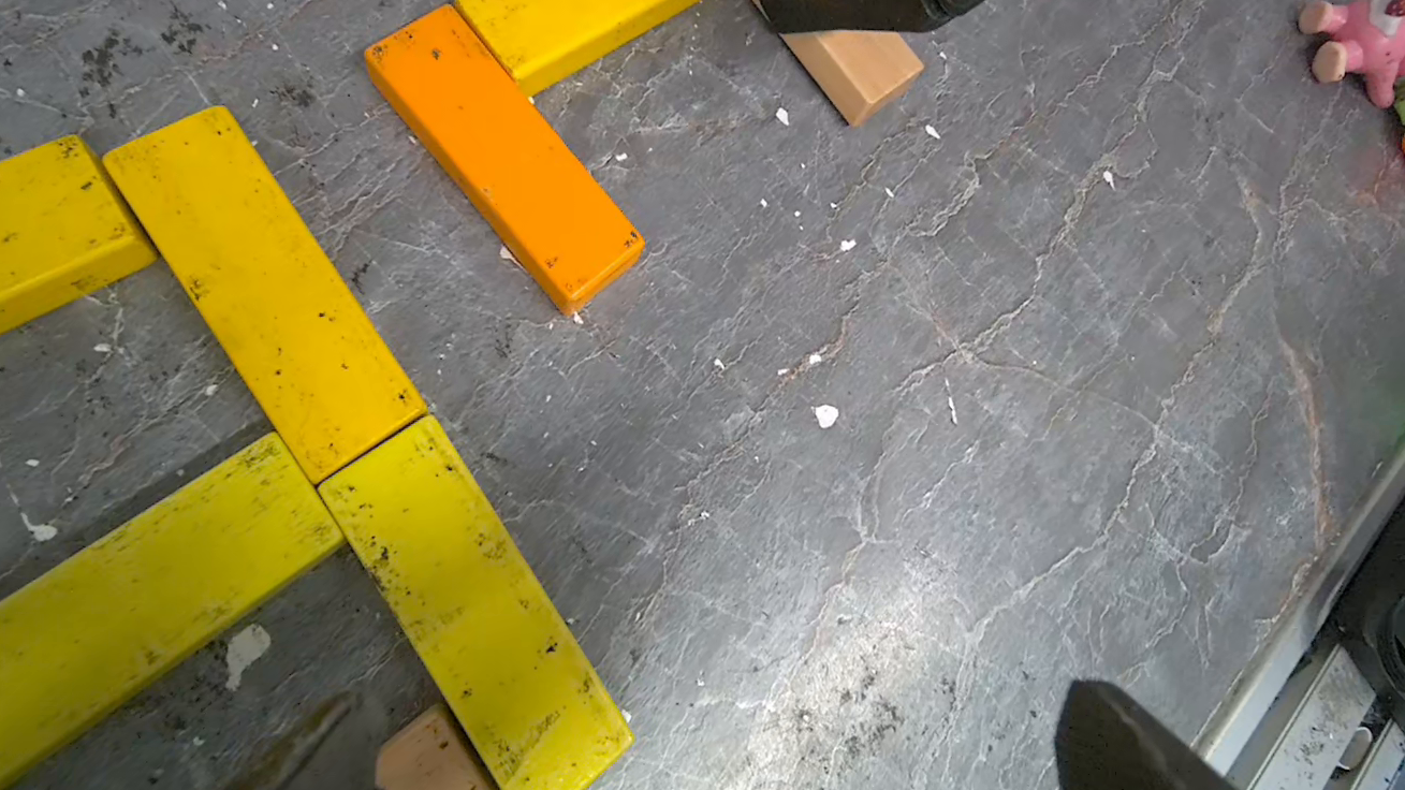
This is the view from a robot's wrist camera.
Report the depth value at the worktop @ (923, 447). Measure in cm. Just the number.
22.9
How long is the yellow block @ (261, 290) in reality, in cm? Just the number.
9.0
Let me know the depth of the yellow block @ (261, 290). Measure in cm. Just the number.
17.3
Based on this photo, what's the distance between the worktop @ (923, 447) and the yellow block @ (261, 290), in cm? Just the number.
18.9
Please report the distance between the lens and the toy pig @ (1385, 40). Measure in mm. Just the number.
325
